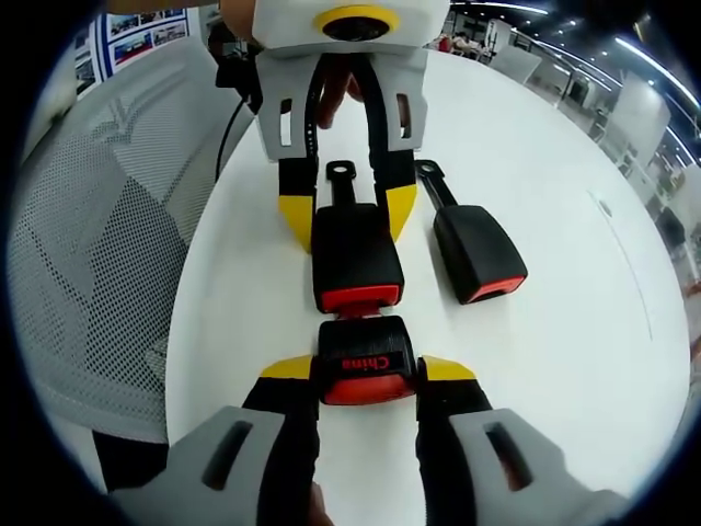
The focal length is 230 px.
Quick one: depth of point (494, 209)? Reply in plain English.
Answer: The z-distance from the camera to point (494, 209) is 200 mm.
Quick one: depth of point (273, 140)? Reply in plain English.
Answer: The z-distance from the camera to point (273, 140) is 109 mm.
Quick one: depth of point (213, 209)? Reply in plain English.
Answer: The z-distance from the camera to point (213, 209) is 193 mm.
